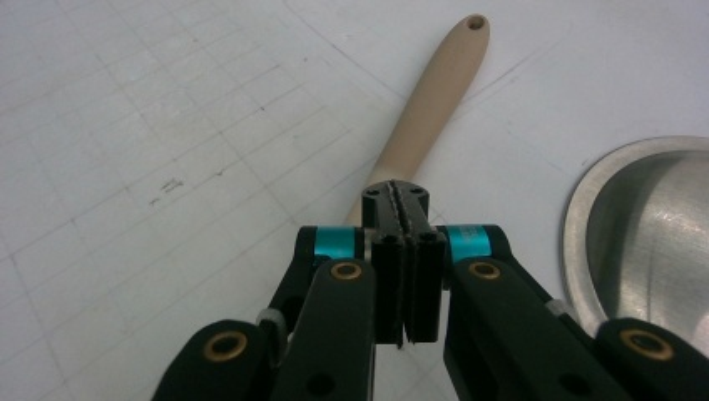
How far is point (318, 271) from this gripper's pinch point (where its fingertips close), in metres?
0.047

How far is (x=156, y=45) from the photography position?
200 mm

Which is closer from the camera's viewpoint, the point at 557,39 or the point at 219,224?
the point at 219,224

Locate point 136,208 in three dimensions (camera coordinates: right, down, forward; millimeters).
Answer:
(-92, 3, 153)

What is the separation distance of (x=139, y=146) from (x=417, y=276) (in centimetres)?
15.2

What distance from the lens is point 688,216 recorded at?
0.146 metres

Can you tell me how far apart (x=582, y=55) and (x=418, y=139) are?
0.382ft

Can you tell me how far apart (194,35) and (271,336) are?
19.8 cm

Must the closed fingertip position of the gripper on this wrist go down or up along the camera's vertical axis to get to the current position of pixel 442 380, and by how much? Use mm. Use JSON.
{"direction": "down", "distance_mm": 55}

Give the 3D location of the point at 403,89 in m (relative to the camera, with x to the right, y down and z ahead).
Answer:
(0.025, -0.057, 0.186)

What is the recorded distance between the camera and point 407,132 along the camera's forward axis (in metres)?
0.164

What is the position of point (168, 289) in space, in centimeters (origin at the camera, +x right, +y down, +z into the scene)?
(-7.0, 3.4, 13.7)

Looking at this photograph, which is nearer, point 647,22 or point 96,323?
point 96,323

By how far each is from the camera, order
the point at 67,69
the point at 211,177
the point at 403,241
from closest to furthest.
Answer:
the point at 403,241 < the point at 211,177 < the point at 67,69

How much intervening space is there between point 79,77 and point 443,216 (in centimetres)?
19.7

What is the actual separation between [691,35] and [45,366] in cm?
34.5

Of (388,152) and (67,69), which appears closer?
(388,152)

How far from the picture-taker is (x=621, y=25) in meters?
0.212

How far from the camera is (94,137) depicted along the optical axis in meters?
0.170

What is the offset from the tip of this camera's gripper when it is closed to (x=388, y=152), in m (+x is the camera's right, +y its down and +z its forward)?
(0.006, -0.027, 0.049)

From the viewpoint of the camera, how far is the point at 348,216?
0.493 feet

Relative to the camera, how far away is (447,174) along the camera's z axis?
16.2 cm

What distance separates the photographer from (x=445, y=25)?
0.210m

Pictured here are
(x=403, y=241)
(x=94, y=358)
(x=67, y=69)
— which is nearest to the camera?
(x=403, y=241)

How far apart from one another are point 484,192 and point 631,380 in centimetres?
11.4

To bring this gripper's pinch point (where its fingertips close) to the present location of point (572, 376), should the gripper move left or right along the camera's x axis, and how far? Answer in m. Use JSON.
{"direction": "right", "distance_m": 0.019}

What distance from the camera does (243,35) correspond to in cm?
20.4
